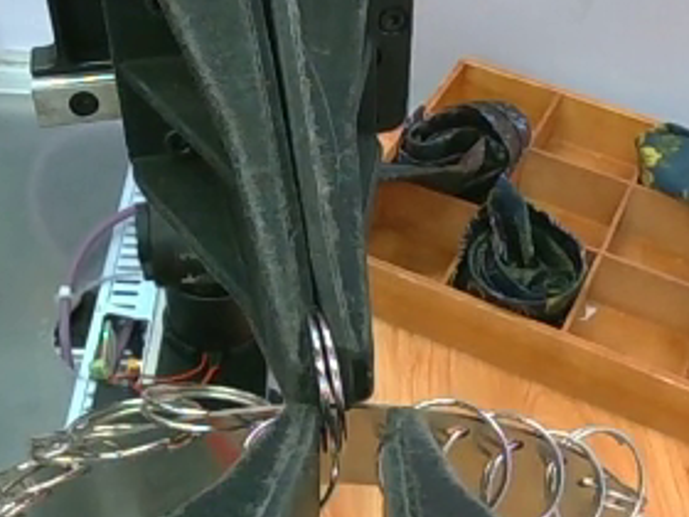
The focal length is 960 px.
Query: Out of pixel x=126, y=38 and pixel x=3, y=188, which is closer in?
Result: Pixel x=126, y=38.
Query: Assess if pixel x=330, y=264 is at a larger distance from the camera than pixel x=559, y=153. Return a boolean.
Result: False
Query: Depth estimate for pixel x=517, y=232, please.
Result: 24.7 inches.
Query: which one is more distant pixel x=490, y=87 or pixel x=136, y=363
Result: Pixel x=490, y=87.
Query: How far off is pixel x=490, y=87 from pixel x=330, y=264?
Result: 26.9 inches.
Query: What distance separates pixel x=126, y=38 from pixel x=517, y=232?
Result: 18.7 inches.
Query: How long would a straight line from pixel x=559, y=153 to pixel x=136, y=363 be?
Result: 15.2 inches.
